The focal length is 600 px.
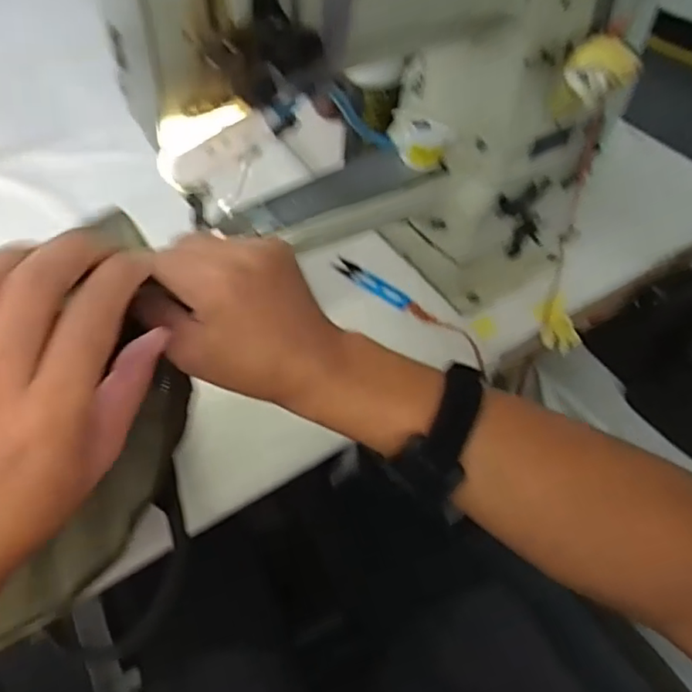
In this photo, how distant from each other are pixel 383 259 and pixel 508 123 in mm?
205

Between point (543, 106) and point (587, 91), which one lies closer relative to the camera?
point (587, 91)

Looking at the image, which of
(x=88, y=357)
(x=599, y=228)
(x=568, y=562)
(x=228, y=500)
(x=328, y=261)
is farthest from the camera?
(x=599, y=228)

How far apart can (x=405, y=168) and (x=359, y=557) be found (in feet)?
1.189

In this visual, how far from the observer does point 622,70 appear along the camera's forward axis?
0.425m

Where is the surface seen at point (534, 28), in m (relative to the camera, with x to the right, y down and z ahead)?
(0.141, -0.238, 0.443)

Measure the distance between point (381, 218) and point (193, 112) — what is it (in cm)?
22.2

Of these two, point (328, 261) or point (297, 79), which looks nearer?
point (297, 79)

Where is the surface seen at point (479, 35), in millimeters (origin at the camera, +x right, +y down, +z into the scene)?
(108, -251, 475)

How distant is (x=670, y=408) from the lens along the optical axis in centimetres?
76.7

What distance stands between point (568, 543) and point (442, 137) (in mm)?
363

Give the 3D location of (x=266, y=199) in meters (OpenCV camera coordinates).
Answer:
(-0.068, -0.126, 0.509)

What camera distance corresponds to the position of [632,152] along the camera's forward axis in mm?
868

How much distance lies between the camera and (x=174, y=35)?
31.0cm

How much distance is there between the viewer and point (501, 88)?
0.492m

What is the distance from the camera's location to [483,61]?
490 millimetres

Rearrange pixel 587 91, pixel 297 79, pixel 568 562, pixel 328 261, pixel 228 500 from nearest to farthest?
pixel 568 562, pixel 297 79, pixel 587 91, pixel 228 500, pixel 328 261

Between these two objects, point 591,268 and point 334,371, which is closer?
point 334,371

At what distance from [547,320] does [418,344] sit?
14.7cm

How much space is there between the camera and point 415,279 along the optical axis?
25.50 inches

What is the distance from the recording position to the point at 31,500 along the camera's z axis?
24.4cm

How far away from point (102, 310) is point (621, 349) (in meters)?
0.730

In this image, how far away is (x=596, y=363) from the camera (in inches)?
34.26
